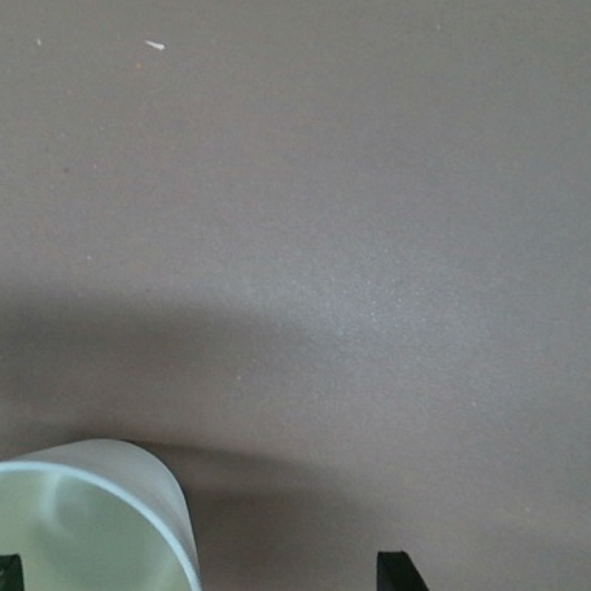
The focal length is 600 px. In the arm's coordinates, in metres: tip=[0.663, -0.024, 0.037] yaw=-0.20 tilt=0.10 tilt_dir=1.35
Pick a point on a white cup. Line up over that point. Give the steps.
White cup: at (92, 511)
Where the gripper would land: (199, 560)
Error right in the image ≈ -0.039 m
Error up in the image ≈ 0.002 m
Image right, in the arm's axes = (cos(yaw), sin(yaw)) = (cos(-0.20), sin(-0.20)) = (0.980, -0.199)
Image up, in the arm's axes = (-sin(yaw), cos(yaw)) = (0.199, 0.980)
Move = error right × image right + error up × image up = -0.039 × (0.980, -0.199) + 0.002 × (0.199, 0.980) = (-0.038, 0.010) m
Target = tip + move = (0.663, -0.024) + (-0.038, 0.010) = (0.625, -0.014) m
Length of the move = √((-0.038)² + 0.010²) = 0.039 m
Lined up before the move (within 0.02 m)? 0.039 ≥ 0.02, so no
